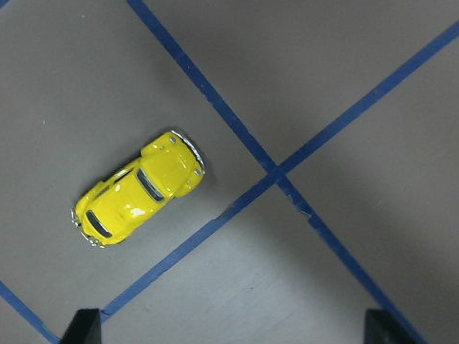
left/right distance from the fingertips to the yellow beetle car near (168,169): left: 3.4 cm
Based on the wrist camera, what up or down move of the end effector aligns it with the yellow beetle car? up: 3.3 cm
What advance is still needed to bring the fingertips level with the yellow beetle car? 17.3 cm
